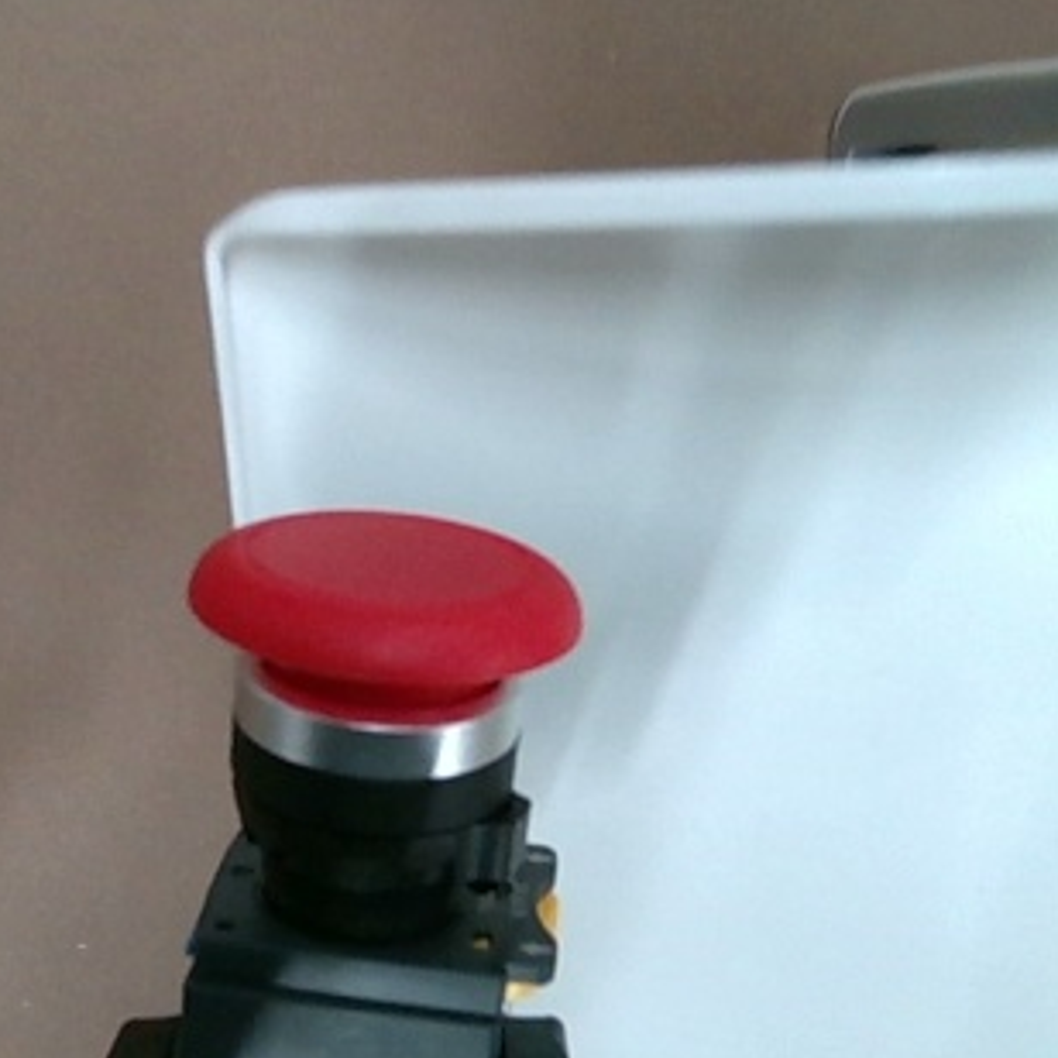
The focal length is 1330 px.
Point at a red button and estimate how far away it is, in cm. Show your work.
Position in the image: (376, 616)
Edge pixels: (200, 618), (578, 618)
Size in the image = 578 - 200 = 378 px
Real size: about 3.7 cm
Distance from the camera = focal length * real size / size in the image = 1330 * 3.7 / 378 = 13.0 cm
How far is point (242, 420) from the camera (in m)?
0.200
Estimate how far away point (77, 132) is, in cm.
30.5
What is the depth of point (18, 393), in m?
0.324
